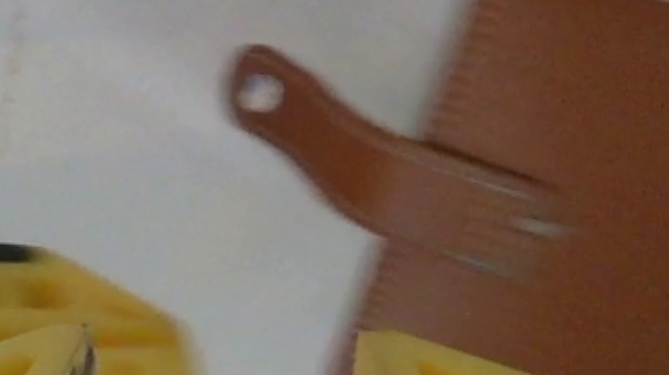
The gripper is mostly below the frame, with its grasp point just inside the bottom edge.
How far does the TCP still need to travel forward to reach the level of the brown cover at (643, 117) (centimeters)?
5.4
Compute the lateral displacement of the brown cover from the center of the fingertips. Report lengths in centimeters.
7.3 right
